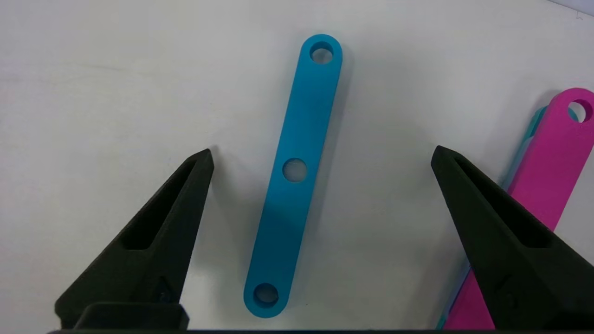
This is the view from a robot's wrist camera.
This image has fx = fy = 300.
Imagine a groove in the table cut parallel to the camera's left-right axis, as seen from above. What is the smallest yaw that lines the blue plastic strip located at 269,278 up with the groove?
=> 77°
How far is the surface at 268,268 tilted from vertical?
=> 88°
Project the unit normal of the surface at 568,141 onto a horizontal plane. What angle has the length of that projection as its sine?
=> 1°
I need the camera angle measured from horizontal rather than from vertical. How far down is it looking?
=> 83°
